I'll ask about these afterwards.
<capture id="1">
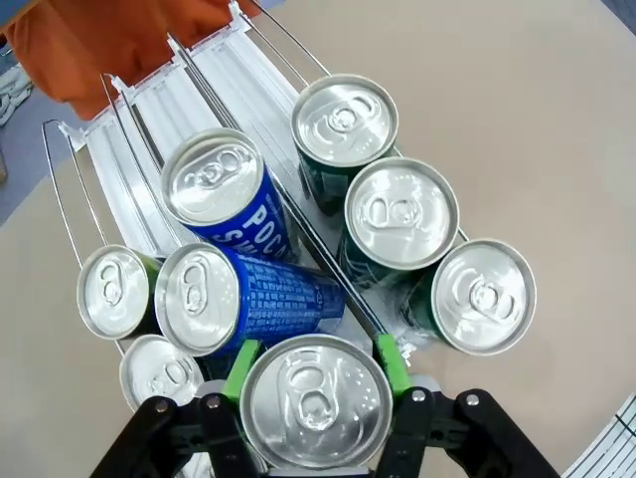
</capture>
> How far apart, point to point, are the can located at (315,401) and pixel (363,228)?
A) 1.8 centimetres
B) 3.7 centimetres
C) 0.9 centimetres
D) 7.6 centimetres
D
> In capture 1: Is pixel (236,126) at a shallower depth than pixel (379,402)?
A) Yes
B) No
B
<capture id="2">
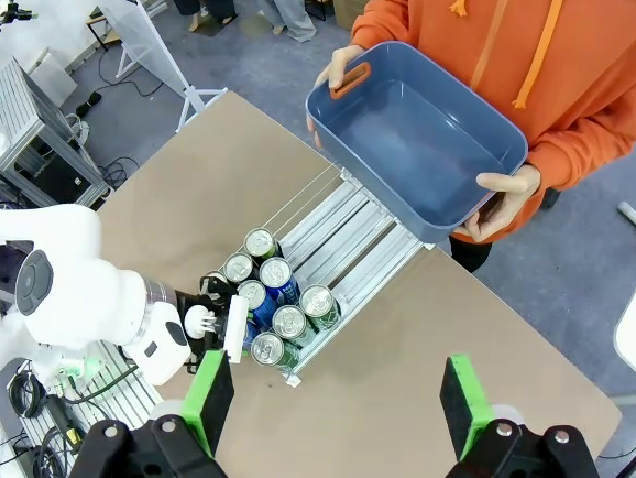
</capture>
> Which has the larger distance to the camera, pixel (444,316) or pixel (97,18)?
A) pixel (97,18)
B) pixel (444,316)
A
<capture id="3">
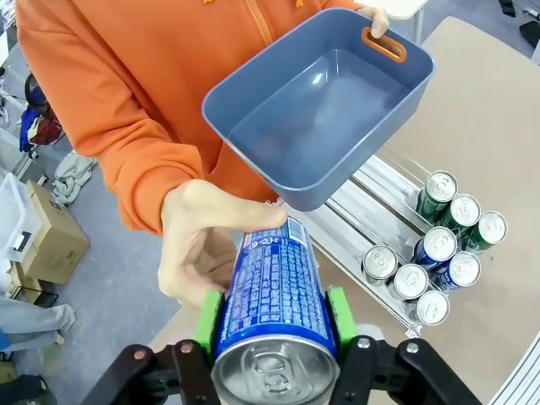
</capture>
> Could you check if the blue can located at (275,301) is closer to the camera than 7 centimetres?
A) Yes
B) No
B
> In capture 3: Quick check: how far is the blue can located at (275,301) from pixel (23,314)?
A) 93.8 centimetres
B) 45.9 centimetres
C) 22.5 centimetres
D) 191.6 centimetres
D
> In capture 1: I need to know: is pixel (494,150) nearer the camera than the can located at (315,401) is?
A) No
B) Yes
A
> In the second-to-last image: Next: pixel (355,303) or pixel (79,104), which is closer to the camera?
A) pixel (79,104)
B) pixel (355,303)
B
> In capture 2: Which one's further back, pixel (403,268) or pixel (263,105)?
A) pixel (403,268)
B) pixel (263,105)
B
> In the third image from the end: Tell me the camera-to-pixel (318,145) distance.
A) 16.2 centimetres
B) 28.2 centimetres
A
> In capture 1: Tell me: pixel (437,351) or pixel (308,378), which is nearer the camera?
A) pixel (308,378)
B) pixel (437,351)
A
